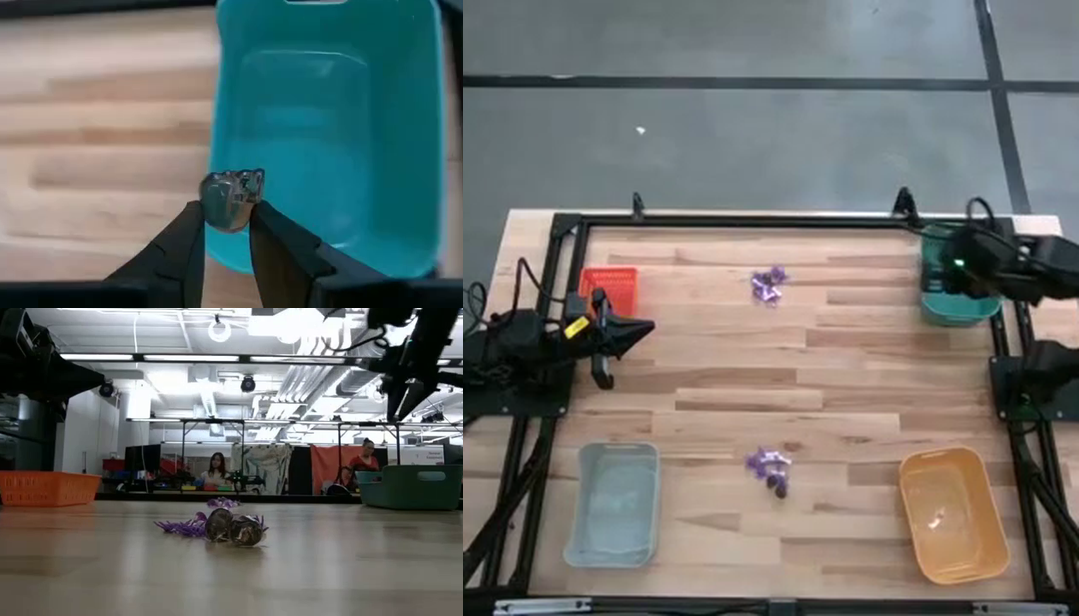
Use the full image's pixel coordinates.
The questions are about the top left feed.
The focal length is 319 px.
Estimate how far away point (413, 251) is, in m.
0.190
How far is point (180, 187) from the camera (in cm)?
29.0
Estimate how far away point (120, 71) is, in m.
0.320
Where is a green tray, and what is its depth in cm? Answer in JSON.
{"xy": [327, 131], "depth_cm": 27.3}
